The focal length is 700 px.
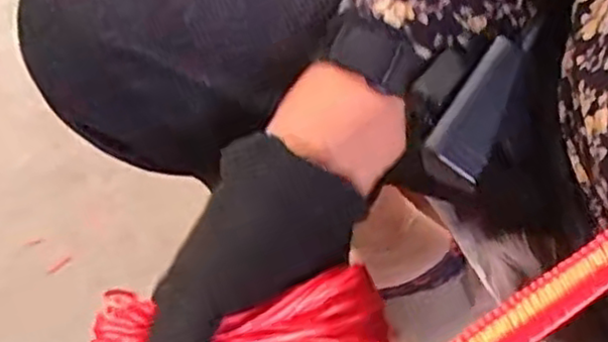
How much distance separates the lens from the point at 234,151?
1.096 ft

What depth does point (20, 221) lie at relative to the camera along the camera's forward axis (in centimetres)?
96.1

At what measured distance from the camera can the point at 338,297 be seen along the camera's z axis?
32.5 cm

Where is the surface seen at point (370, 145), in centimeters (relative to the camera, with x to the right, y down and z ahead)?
(3.4, -1.2, 35.0)

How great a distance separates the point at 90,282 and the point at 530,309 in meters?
0.714

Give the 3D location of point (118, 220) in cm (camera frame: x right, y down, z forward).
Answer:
(-23.1, 6.6, 94.5)

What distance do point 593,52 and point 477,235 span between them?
184mm

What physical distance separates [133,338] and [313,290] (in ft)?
0.260

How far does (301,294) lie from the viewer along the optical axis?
322mm

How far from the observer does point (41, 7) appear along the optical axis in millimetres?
448

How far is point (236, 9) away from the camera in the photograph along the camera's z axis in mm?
422

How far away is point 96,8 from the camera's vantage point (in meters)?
0.436

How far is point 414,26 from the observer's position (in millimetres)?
337

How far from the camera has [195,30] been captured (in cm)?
42.5

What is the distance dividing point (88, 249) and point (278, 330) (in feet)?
2.164

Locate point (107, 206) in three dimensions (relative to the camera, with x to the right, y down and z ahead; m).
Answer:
(-0.246, 0.049, 0.956)
